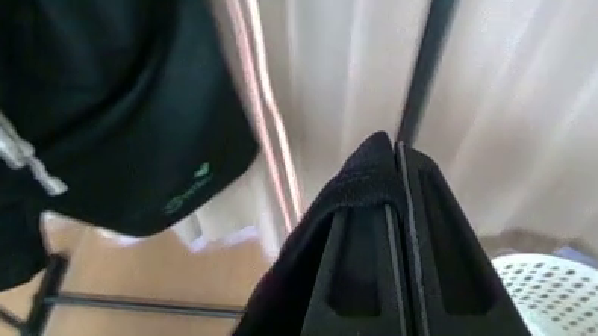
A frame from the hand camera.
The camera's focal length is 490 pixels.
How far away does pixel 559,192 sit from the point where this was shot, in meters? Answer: ~1.039 meters.
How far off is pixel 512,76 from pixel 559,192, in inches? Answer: ~16.1 inches.
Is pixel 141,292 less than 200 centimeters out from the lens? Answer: Yep.
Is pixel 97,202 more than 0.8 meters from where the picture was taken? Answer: Nope.
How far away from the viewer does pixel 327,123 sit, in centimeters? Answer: ~95.9 centimeters.
